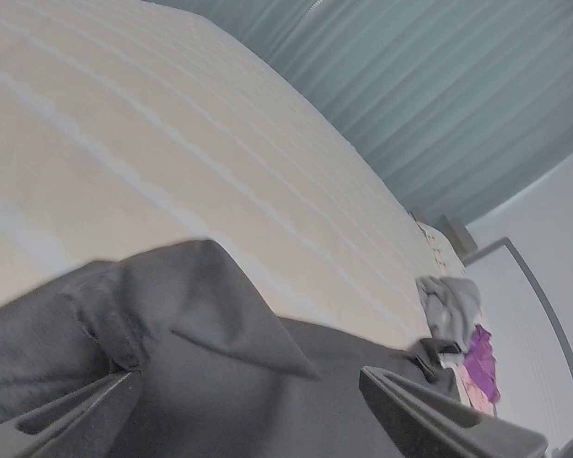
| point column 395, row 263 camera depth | 480 mm. |
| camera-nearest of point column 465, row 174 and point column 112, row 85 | Point column 112, row 85. |
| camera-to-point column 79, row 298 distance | 75 mm. |
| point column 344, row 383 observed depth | 168 mm. |
